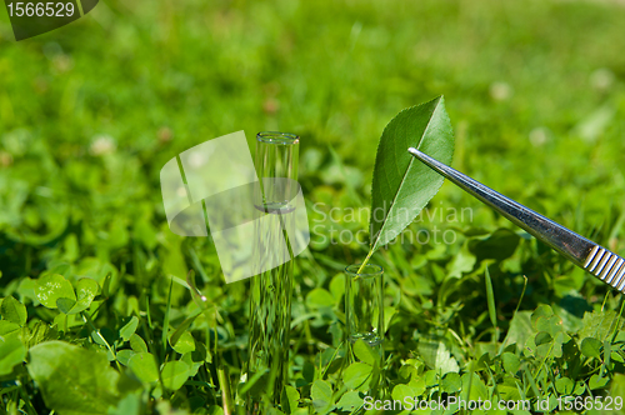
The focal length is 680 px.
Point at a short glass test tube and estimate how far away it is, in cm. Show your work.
Location: (365, 314)
Opposite edges: (359, 264), (371, 395)
Apparent span = sqrt((371 - 359)^2 + (395 - 264)^2) = 132 px
True span ≈ 5.4 cm
Distance from the camera = focal length * true span / apparent span = 680 * 5.4 / 132 = 27.8 cm
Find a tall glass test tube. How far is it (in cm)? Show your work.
Location: (274, 278)
Opposite edges: (261, 410), (279, 133)
Apparent span = sqrt((279 - 261)^2 + (410 - 133)^2) = 278 px
True span ≈ 11.2 cm
Distance from the camera = focal length * true span / apparent span = 680 * 11.2 / 278 = 27.4 cm
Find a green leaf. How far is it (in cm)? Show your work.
Location: (405, 170)
Opposite edges: (370, 255), (439, 96)
Apparent span = sqrt((439 - 370)^2 + (255 - 96)^2) = 173 px
True span ≈ 7.2 cm
Distance from the camera = focal length * true span / apparent span = 680 * 7.2 / 173 = 28.3 cm
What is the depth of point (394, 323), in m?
0.329
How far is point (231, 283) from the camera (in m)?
0.368
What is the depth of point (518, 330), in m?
0.329
